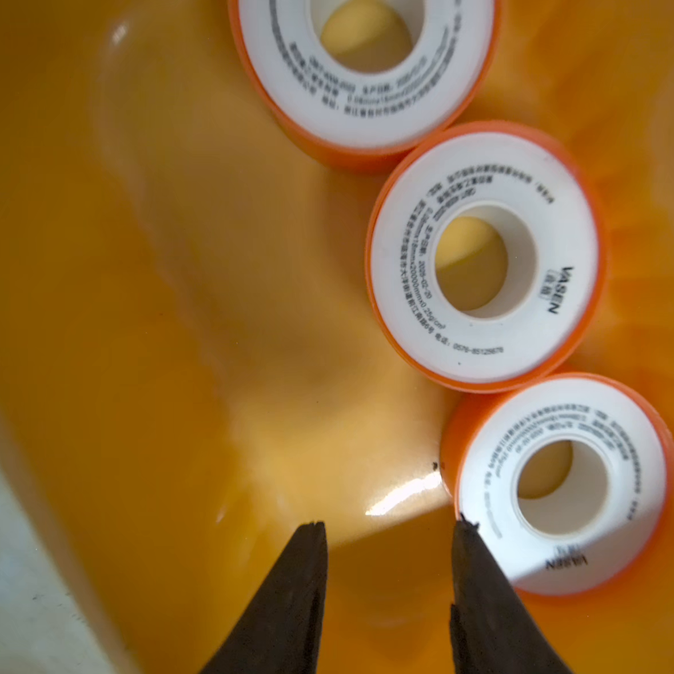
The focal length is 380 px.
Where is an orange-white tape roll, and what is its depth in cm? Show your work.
Location: (354, 118)
Endpoints: (255, 86), (478, 86)
Size in the image = 478 - 255 = 223 px
Actual size ≈ 5.9 cm
Depth = focal length · actual size / size in the image = 380 · 5.9 / 223 = 10.1 cm
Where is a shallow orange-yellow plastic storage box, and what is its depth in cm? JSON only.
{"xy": [122, 248], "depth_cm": 11.3}
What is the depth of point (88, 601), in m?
0.08
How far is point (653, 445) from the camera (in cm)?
11.7
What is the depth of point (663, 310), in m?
0.11
